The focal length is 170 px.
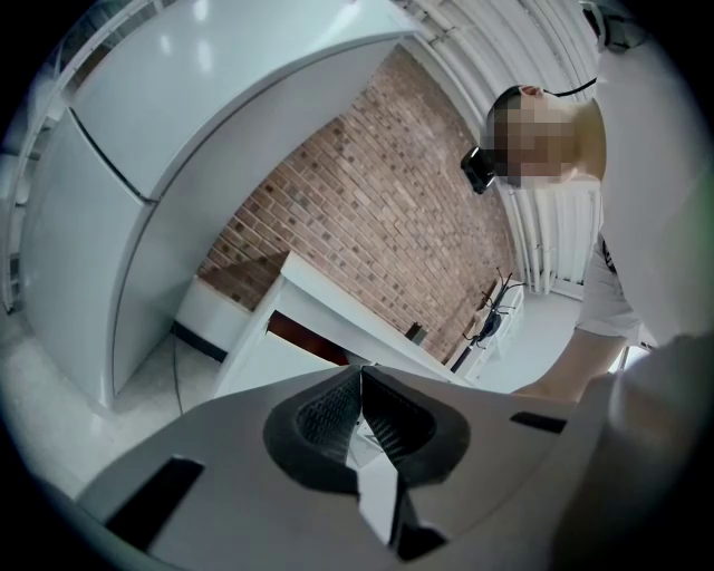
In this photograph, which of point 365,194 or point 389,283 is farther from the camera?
point 389,283

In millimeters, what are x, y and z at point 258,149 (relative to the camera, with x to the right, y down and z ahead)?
(-295, -396, 375)

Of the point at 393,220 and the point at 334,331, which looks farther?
the point at 393,220

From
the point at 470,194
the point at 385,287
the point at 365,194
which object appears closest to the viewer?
the point at 365,194

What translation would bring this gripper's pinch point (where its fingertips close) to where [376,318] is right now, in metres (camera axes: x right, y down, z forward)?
(0.107, 0.166, 0.941)

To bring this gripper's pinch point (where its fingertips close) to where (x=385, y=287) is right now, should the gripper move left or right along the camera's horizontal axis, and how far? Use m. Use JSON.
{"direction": "right", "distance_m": 0.166}

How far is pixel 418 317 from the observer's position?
1276 millimetres

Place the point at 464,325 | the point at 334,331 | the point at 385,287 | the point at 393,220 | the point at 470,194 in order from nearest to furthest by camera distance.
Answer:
the point at 334,331 → the point at 393,220 → the point at 385,287 → the point at 470,194 → the point at 464,325

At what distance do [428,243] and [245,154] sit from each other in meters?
1.128

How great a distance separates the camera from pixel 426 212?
3.449ft

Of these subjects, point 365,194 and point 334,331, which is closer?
point 334,331

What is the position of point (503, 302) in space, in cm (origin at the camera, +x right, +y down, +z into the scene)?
(144.3, 18.8, 136.7)

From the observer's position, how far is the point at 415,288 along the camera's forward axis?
46.50 inches

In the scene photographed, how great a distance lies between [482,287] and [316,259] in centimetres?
172.7

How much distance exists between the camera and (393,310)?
1.148m

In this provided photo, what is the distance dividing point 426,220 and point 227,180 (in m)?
1.106

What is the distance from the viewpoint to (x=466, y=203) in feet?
3.905

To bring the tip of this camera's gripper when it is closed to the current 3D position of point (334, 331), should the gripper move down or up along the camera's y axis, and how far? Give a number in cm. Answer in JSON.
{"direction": "down", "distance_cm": 5.7}

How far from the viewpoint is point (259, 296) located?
787mm

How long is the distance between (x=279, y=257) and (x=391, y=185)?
0.746 meters

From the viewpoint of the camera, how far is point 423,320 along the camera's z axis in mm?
1308

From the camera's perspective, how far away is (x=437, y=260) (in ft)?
3.944

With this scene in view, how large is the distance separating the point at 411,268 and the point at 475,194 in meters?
0.976

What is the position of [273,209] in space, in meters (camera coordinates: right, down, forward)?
(-0.400, -0.356, 0.712)

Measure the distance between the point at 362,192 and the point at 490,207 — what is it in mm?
1411

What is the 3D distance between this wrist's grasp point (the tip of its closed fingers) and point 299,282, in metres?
0.202

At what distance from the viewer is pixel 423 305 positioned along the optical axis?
49.55 inches
